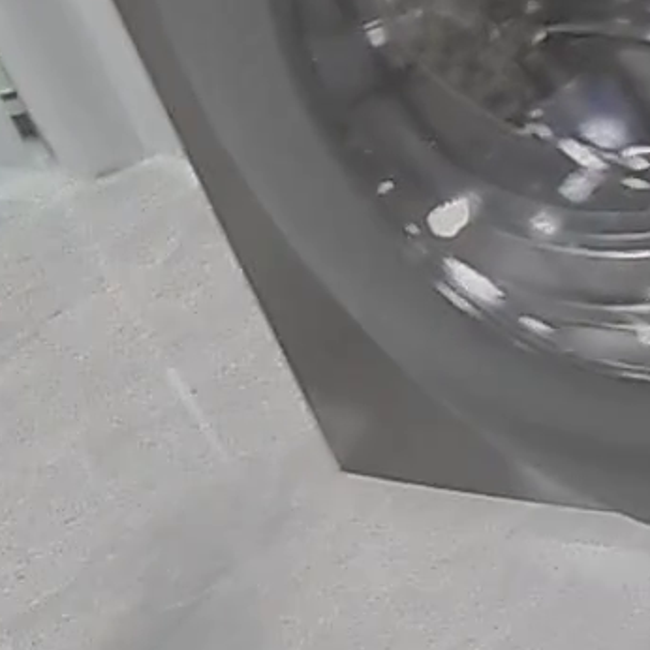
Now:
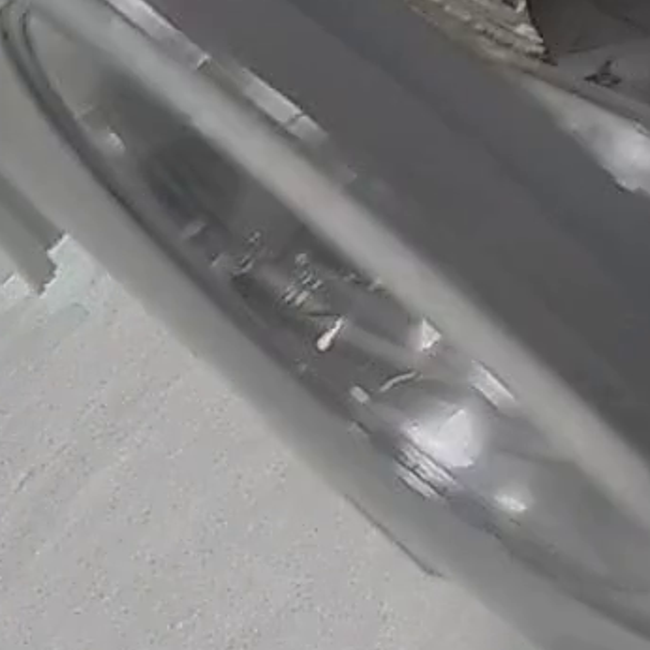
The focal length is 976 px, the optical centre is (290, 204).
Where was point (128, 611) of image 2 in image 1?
[12, 513]
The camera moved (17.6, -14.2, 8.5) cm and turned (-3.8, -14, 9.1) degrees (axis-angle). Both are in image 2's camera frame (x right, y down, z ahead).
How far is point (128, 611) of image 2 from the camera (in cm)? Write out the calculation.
Same point in image 1: (12, 513)
Lens distortion: too large to triangulate
Depth by eye ≈ 98.1 cm
